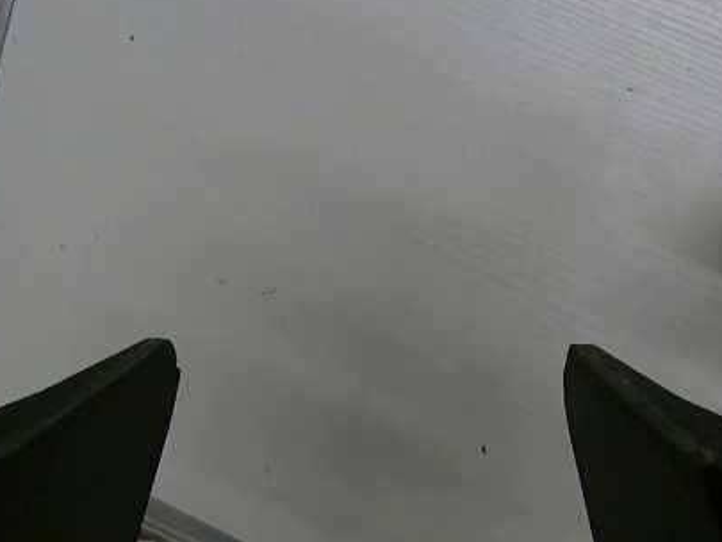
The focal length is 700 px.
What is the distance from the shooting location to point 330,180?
0.344 meters

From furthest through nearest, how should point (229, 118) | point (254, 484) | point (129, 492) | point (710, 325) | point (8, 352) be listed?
1. point (8, 352)
2. point (254, 484)
3. point (229, 118)
4. point (710, 325)
5. point (129, 492)

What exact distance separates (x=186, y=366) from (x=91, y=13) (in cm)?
18.8

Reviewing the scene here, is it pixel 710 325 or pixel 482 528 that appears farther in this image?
pixel 482 528

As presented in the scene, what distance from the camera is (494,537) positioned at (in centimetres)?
35.2

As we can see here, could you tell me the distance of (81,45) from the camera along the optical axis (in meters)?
0.366

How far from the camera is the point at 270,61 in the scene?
343 mm

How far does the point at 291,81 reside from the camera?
0.342 m

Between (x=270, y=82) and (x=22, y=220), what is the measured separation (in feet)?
0.529

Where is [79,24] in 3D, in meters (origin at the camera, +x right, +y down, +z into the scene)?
(-0.144, -0.126, 0.364)

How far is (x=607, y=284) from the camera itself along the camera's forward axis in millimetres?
320

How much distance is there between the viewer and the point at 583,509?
33.9cm

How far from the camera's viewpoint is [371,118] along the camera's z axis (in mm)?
335

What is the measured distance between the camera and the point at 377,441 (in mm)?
359

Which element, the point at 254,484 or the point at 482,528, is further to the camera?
the point at 254,484

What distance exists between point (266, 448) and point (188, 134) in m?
0.169

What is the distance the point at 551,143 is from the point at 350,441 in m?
0.179

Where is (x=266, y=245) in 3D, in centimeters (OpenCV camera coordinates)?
(-4.7, -1.3, 35.7)

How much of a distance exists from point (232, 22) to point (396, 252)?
138mm

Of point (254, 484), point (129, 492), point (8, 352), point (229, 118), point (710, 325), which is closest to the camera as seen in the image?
point (129, 492)

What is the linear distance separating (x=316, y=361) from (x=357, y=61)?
149mm

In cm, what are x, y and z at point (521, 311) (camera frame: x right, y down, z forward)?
(7.7, 1.9, 33.2)

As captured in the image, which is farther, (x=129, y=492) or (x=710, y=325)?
(x=710, y=325)
